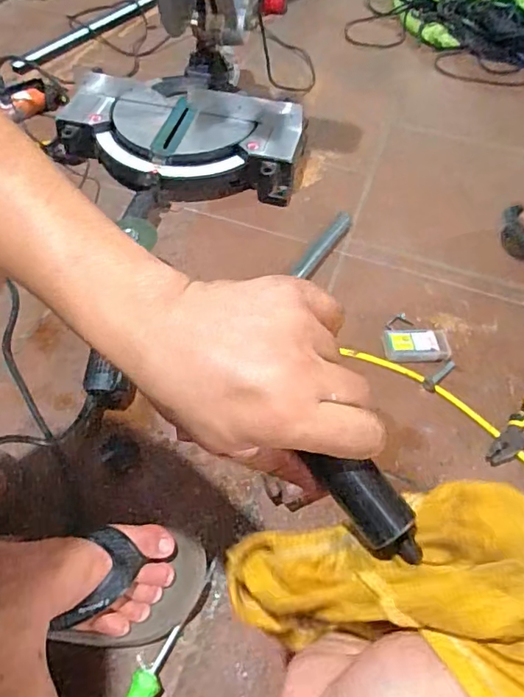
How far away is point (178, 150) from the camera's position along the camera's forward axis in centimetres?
92.4

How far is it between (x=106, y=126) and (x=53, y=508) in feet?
2.334

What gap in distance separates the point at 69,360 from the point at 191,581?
358mm

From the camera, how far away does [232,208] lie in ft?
3.160

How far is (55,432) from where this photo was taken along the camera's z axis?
669mm

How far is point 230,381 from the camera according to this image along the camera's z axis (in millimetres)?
256

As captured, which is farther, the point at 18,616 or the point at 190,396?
the point at 18,616

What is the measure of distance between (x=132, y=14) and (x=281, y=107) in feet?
2.269

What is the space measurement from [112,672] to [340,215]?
75.7cm

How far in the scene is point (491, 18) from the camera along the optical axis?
1.387 meters

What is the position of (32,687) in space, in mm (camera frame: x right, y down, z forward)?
(-177, 257, 408)

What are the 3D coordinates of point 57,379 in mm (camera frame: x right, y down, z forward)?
(-297, 42, 741)

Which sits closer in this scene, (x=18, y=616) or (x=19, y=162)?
(x=19, y=162)

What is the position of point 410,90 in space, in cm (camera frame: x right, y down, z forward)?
(34.9, -61.9, 123.4)

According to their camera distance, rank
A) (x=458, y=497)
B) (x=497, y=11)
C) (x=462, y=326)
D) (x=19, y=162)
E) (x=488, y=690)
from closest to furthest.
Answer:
1. (x=488, y=690)
2. (x=19, y=162)
3. (x=458, y=497)
4. (x=462, y=326)
5. (x=497, y=11)

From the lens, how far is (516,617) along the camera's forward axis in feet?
0.755

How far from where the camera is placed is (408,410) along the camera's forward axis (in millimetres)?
760

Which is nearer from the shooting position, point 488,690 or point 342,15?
point 488,690

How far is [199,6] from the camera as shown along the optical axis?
35.68 inches

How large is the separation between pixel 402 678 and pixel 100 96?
107.6cm

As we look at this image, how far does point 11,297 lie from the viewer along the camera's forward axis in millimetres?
770

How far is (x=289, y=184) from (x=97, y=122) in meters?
0.395

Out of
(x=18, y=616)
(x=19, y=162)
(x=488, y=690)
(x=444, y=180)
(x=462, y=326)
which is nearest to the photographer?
(x=488, y=690)
